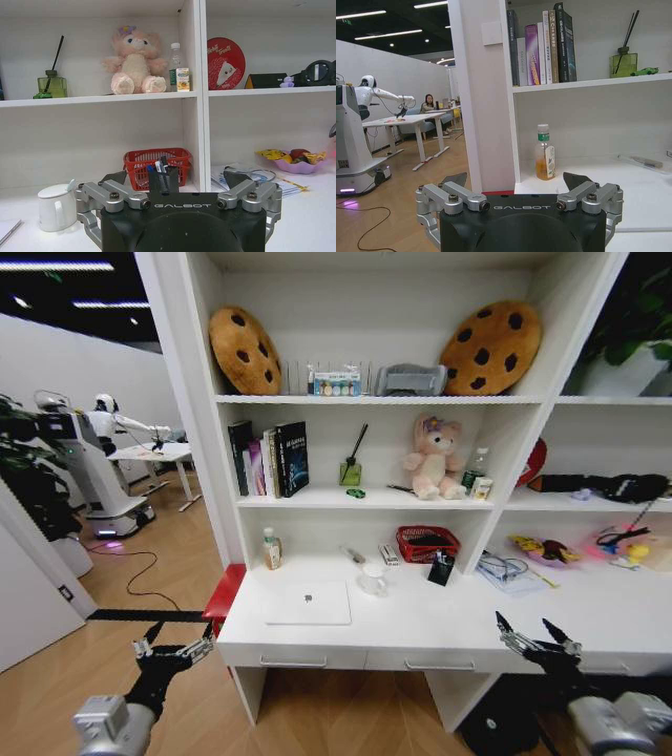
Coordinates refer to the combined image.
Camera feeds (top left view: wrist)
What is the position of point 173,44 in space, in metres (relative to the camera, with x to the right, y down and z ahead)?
(0.030, -0.299, 0.733)

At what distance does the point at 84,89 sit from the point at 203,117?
1.640 ft

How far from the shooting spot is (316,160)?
791mm

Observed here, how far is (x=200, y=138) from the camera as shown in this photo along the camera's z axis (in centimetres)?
67.4

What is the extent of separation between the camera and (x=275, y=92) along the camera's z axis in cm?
59.8

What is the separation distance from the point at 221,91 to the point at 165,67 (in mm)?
234

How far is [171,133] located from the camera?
2.967ft

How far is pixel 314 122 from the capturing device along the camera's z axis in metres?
0.99

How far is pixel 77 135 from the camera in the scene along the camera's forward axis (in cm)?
85.2

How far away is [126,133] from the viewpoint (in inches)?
34.54

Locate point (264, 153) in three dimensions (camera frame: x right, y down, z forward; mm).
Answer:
(431, 110, 886)

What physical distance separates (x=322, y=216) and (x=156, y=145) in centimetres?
60.1

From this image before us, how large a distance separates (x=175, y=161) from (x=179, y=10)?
0.58m

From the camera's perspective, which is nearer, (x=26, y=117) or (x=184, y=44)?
(x=184, y=44)

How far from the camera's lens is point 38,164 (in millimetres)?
846

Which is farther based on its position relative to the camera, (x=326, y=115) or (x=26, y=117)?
(x=326, y=115)

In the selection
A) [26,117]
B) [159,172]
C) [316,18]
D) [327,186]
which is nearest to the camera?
[159,172]
